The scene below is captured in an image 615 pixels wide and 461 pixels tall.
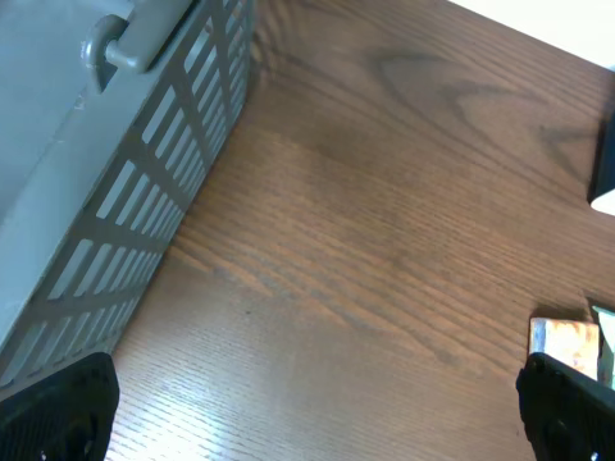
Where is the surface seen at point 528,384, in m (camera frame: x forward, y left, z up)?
(0.089, -0.048, -0.034)

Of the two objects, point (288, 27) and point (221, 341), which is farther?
point (288, 27)

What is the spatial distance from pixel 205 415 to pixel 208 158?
21.9cm

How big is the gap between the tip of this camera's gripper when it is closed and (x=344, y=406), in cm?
30.1

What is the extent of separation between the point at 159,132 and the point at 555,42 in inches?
17.39

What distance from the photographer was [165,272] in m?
0.373

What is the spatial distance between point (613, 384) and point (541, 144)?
23.5 cm

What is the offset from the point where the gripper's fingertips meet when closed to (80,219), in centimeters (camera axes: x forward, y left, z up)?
(4.4, 7.6, 3.8)

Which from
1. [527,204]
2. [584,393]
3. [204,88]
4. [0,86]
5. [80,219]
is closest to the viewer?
[584,393]

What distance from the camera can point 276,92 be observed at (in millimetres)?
405

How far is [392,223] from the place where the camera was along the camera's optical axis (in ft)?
1.298

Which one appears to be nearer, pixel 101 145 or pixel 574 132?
pixel 101 145

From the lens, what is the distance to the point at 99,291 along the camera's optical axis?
216 mm

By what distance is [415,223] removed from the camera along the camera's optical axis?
0.397 meters

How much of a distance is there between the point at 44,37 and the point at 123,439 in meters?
0.356

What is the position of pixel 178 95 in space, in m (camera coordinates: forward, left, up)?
(0.184, 0.057, 0.060)

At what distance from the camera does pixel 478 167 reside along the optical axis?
0.411m

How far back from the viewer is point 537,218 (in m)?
0.408

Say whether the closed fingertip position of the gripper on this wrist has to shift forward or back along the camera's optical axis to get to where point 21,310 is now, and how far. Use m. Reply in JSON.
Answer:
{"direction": "forward", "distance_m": 0.035}

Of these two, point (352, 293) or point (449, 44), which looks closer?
point (352, 293)

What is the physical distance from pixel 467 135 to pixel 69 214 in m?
0.377

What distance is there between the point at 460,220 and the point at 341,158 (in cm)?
13.1

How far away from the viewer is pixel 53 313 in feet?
0.555

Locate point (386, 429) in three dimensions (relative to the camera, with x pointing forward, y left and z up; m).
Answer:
(0.368, -0.071, -0.178)

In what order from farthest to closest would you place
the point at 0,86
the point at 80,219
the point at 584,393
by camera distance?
the point at 0,86 → the point at 80,219 → the point at 584,393

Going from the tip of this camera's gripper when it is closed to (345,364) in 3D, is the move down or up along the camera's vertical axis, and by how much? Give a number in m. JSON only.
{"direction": "down", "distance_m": 0.087}

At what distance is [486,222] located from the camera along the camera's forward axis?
40.3 cm
